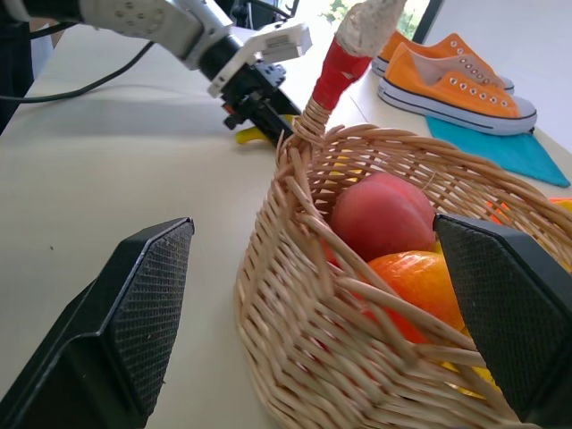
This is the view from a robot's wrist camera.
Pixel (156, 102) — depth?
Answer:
In this image, the depth of pixel (156, 102) is roughly 15.4 inches.
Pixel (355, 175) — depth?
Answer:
In this image, the depth of pixel (355, 175) is roughly 10.1 inches.
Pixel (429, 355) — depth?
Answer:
In this image, the depth of pixel (429, 355) is roughly 4.1 inches.
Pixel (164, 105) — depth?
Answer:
In this image, the depth of pixel (164, 105) is roughly 15.3 inches.
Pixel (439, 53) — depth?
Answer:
In this image, the depth of pixel (439, 53) is roughly 23.8 inches.
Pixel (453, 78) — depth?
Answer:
In this image, the depth of pixel (453, 78) is roughly 21.5 inches.
